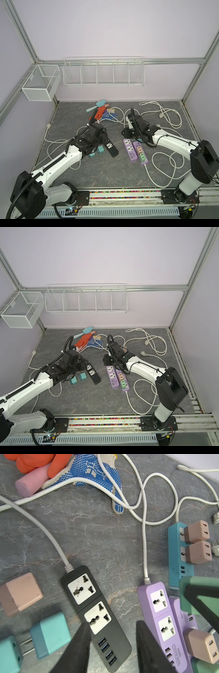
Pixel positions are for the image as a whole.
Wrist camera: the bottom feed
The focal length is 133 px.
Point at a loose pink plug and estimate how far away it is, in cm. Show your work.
Location: (19, 593)
Opposite edges: (12, 580), (26, 608)
Size in pixels = sqrt((26 - 12)**2 + (608 - 580)**2) = 31 px
Real size ~ 4.1 cm
Distance from the camera = focal length * real size / size in pixels = 133 * 4.1 / 31 = 17.6 cm
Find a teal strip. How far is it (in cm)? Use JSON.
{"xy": [175, 560], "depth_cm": 32.0}
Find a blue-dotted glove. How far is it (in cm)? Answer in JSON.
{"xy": [93, 470], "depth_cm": 28.7}
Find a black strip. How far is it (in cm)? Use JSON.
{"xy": [95, 615], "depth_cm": 21.0}
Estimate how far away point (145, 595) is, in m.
0.26
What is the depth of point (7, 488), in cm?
23.0
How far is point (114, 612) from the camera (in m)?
0.25
